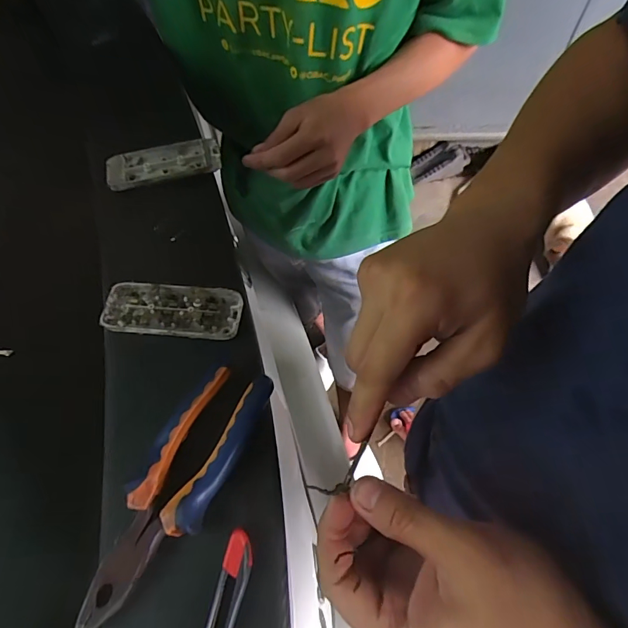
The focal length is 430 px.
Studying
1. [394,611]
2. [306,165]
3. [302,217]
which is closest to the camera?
[394,611]

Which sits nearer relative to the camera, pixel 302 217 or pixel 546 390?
pixel 546 390

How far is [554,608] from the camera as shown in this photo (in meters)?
0.20

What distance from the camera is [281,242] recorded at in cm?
72.7

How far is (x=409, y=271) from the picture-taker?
21.3 centimetres

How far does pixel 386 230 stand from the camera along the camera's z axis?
27.60 inches

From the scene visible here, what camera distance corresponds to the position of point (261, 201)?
2.262 ft

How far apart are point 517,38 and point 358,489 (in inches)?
65.05

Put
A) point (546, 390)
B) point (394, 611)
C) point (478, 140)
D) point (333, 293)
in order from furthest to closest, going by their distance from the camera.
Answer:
point (478, 140) > point (333, 293) > point (546, 390) > point (394, 611)

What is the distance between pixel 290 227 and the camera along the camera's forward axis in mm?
695

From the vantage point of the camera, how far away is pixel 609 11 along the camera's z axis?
4.607 feet

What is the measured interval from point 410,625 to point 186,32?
638 millimetres

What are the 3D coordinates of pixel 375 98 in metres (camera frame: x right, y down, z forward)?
(0.070, -0.244, 0.483)

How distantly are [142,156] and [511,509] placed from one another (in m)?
0.45

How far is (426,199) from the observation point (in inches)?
72.62

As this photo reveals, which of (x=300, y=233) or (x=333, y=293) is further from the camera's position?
(x=333, y=293)

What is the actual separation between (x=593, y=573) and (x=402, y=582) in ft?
0.32

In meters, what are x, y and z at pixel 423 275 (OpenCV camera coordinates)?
(0.054, -0.019, 0.209)

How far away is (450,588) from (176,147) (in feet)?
1.45

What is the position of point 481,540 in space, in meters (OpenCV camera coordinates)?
(0.083, 0.112, 0.212)

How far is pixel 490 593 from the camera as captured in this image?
0.20 meters

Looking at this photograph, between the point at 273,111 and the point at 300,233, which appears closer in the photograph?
the point at 273,111

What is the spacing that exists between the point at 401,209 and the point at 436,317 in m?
0.51
